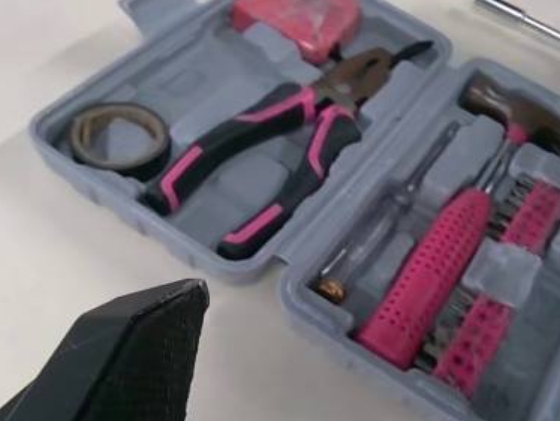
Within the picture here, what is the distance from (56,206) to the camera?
0.262 metres

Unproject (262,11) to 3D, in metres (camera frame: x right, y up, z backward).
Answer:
(-0.008, 0.108, -0.333)

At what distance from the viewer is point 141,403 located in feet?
0.244

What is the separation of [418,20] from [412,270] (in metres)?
0.169

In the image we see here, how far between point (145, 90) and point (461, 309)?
0.182 meters

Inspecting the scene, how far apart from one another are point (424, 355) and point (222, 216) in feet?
0.341

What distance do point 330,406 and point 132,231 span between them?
0.110 meters

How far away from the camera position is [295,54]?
32.2 centimetres

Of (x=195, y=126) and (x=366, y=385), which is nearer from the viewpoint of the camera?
(x=366, y=385)

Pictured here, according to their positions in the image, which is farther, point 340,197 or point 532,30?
point 532,30

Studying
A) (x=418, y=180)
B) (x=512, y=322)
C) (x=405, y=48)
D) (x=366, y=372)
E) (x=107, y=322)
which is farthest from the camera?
(x=405, y=48)

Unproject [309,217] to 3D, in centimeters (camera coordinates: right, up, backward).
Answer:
(1.3, -0.3, -25.6)

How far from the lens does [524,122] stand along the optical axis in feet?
1.010

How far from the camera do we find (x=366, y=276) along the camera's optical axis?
25.2cm

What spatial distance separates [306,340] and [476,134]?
0.145m

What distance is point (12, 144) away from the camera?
27.9cm

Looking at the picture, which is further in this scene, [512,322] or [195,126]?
[195,126]

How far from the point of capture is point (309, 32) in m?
0.325

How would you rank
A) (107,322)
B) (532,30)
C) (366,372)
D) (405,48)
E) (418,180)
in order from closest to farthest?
(107,322)
(366,372)
(418,180)
(405,48)
(532,30)

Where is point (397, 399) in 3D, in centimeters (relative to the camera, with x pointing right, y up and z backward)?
(4.6, -7.5, -22.6)

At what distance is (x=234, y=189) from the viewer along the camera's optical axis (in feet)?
0.884

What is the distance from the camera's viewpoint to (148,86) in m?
0.303

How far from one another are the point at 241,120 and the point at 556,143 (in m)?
0.166
